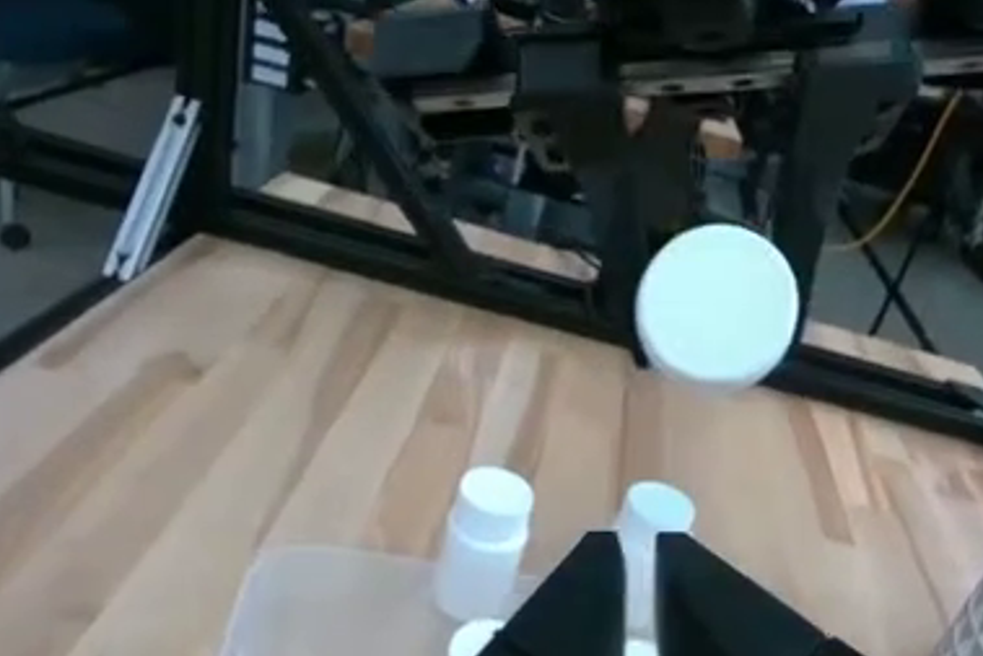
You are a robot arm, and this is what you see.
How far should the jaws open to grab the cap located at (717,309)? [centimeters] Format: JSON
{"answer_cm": 3.6}
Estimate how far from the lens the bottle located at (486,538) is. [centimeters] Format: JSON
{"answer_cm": 39.6}
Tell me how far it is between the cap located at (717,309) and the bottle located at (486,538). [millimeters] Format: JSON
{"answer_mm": 230}
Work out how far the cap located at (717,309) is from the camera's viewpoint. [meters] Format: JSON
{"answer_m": 0.191}
